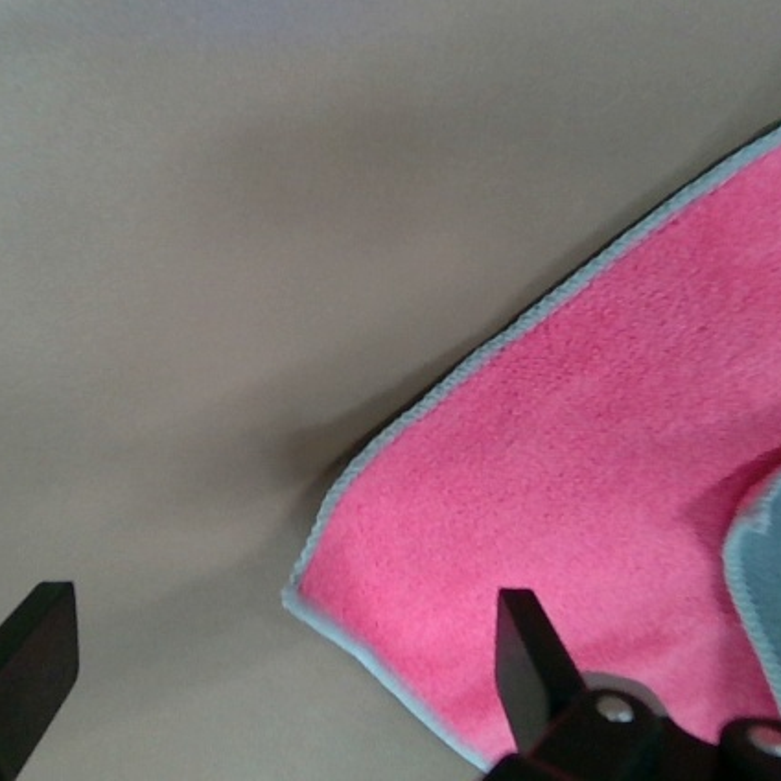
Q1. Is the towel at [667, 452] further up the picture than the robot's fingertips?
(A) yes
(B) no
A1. (A)

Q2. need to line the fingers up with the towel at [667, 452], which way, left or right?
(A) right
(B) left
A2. (A)

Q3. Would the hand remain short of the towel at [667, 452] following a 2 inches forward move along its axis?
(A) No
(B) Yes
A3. (B)

